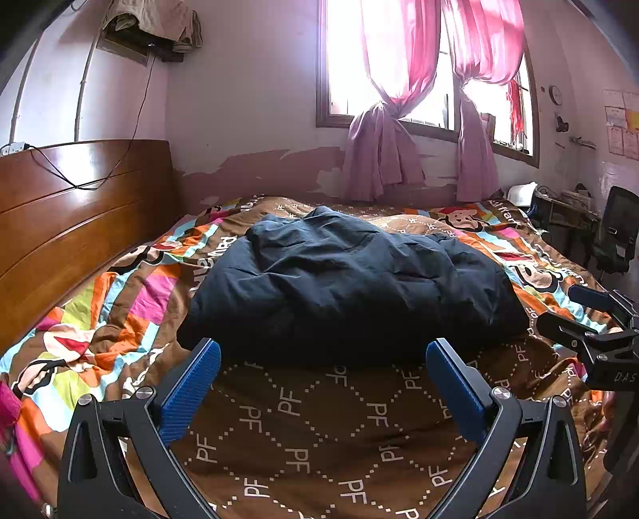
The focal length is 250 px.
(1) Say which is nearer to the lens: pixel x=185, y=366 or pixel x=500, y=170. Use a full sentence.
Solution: Between pixel x=500, y=170 and pixel x=185, y=366, the nearer to the camera turns out to be pixel x=185, y=366.
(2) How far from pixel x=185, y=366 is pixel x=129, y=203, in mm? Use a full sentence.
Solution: Going straight from pixel x=129, y=203 to pixel x=185, y=366 covers 1031 mm.
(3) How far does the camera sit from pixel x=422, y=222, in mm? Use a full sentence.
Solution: The camera is separated from pixel x=422, y=222 by 740 mm.
